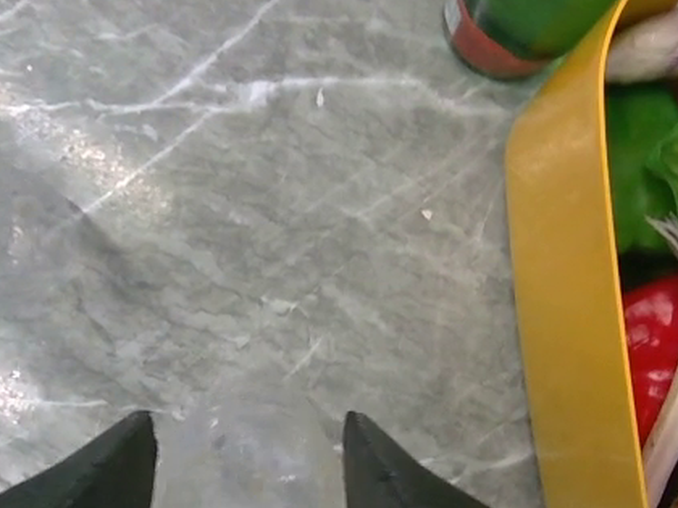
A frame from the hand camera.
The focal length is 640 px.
Q1. Would you need to subtract from the yellow basket at (x=556, y=163)'s x-coordinate to reach the centre's x?
A1. Yes.

Q2. Going by the picture, should the small bottle at (x=512, y=18) be shifted right or left to make it less off-centre?
A2. Left.

Q3. Would telling the robot to swing its gripper rightward in the camera frame send it away from it or toward it, with respect to the small bottle at (x=512, y=18)?
A3. Toward it.

